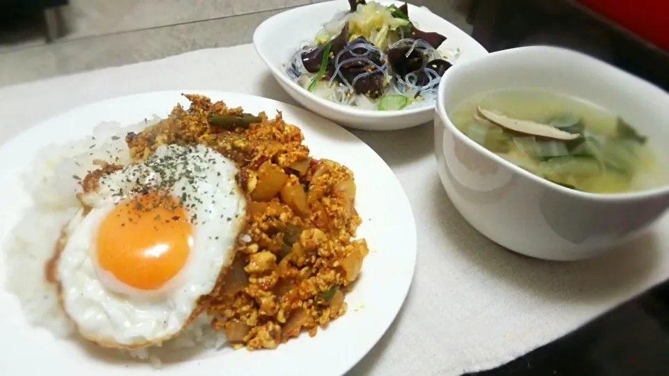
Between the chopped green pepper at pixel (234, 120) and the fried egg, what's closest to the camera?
fried egg
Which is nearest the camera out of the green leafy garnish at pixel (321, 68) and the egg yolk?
egg yolk
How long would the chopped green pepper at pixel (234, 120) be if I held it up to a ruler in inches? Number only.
1
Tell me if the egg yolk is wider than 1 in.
Yes
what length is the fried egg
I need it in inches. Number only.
4
